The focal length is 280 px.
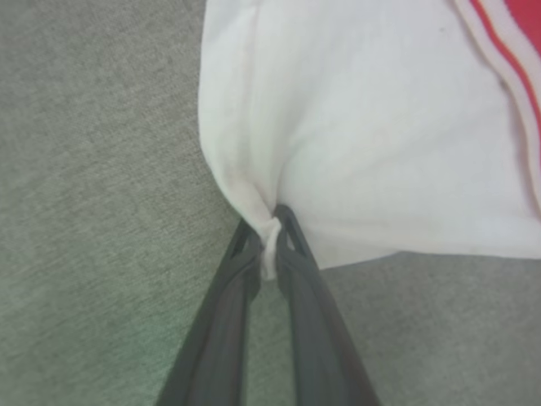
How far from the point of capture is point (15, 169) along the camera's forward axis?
9.7cm

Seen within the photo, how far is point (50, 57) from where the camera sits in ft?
0.32

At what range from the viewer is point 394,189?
0.305 ft

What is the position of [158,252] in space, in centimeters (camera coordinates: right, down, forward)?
(-3.8, 1.7, 9.6)

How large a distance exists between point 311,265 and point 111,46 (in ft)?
0.33

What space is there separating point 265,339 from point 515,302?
96 mm

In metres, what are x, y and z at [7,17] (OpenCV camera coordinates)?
(-0.099, -0.070, 0.098)

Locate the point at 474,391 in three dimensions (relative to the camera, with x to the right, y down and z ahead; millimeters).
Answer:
(79, 74, 102)

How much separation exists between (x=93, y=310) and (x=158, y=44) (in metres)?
0.10

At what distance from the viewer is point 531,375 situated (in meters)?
0.10

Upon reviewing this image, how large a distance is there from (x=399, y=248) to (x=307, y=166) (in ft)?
0.14

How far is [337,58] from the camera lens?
0.09m

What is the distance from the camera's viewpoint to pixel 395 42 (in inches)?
3.62

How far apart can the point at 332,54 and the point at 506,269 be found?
0.10 meters

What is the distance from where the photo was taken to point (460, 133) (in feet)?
0.30

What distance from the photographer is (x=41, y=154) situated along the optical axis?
0.10 metres

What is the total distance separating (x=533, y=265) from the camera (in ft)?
0.32

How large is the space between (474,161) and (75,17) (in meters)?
0.15
